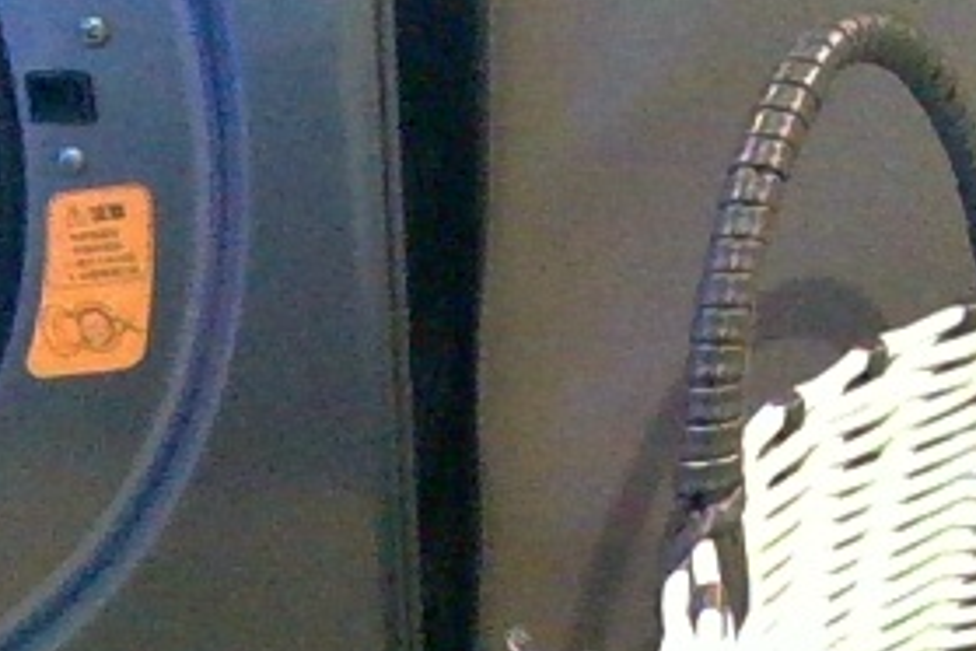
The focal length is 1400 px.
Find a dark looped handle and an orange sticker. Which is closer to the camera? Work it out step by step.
Dark looped handle: at (708, 481), depth ~ 26.2 cm
Orange sticker: at (96, 316), depth ~ 42.2 cm
Compare the depths: 26.2 < 42.2
Closer to the camera: dark looped handle
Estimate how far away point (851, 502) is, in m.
0.336
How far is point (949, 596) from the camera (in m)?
0.402
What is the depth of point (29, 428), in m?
0.448
